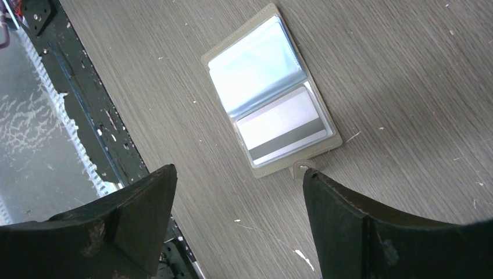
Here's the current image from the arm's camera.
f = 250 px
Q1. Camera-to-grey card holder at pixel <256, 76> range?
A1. approx. 26.4 cm

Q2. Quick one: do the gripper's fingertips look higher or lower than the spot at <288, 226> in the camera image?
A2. higher

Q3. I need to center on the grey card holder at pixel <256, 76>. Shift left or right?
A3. right

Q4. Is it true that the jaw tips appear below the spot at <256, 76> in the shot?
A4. yes

